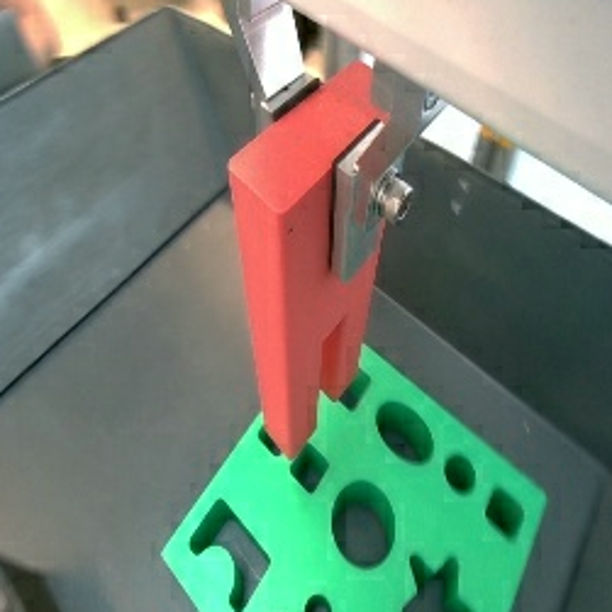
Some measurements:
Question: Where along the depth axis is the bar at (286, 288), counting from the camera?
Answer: 127 millimetres.

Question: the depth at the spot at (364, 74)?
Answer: 129 millimetres.

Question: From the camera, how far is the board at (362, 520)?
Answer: 359 millimetres.

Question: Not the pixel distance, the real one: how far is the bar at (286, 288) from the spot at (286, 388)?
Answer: 52 millimetres.

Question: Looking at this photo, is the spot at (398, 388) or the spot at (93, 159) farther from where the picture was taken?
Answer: The spot at (93, 159).

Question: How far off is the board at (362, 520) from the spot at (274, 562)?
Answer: 97 millimetres.

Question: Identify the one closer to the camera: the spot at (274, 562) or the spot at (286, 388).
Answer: The spot at (286, 388).

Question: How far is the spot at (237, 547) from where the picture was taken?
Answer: 349 millimetres.

